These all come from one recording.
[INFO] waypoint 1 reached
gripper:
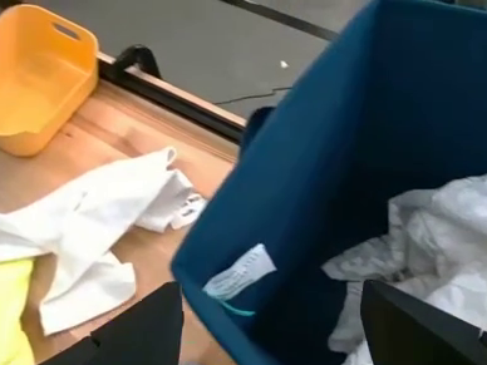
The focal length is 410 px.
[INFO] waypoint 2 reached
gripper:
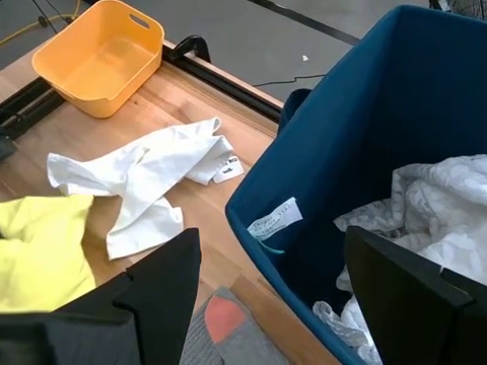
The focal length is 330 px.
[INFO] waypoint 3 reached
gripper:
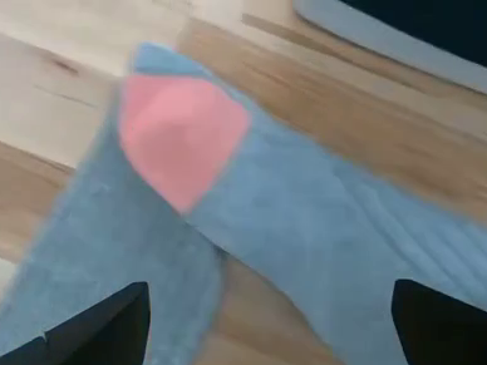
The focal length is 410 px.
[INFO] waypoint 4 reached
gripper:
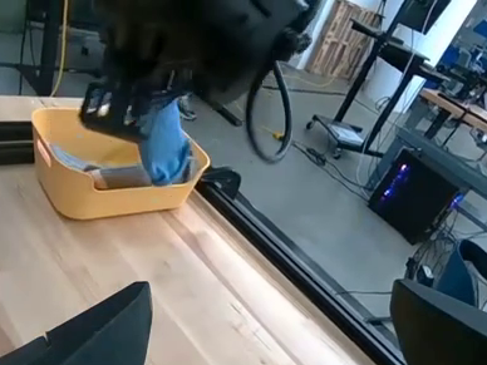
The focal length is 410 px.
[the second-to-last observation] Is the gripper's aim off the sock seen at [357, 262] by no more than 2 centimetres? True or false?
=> False
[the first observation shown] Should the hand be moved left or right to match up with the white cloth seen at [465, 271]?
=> Right
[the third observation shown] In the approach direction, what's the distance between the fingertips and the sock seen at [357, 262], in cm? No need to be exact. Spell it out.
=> Six centimetres
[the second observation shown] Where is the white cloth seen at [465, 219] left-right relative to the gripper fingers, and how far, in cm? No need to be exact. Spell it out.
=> Right: nineteen centimetres
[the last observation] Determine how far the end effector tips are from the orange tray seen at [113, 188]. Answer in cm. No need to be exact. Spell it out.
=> Forty-four centimetres
